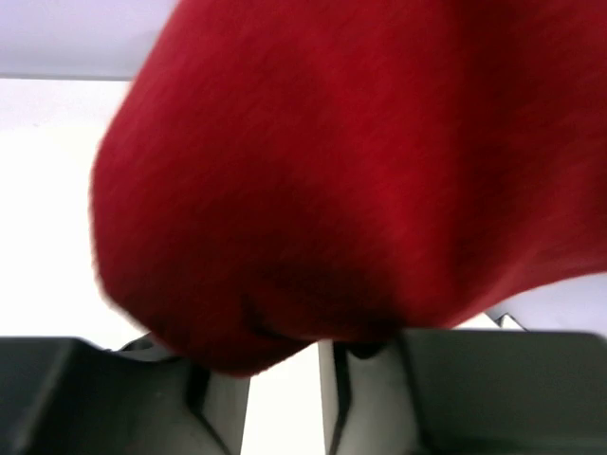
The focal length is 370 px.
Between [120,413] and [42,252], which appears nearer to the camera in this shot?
[120,413]

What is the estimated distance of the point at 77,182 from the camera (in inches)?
15.93

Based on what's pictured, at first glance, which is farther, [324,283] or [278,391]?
[278,391]

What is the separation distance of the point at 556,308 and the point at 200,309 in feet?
2.484

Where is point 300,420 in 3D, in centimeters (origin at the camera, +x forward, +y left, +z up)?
(34.2, -0.1, -17.4)

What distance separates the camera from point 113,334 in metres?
0.312

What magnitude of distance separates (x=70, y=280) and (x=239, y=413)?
0.280 m

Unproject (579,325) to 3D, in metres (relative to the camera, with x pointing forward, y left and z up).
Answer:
(0.633, -0.485, -0.159)

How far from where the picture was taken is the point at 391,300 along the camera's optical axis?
7.2 cm

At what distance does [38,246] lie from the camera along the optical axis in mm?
333

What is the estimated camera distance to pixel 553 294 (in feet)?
2.104

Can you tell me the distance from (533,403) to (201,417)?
2.44 inches

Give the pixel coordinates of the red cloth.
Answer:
[360, 171]

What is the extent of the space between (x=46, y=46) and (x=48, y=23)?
1.28 inches

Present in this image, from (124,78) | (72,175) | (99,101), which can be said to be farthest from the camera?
(124,78)

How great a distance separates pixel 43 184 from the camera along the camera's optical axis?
38.1 cm

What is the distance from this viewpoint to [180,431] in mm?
67

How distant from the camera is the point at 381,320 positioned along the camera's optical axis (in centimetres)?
7.4
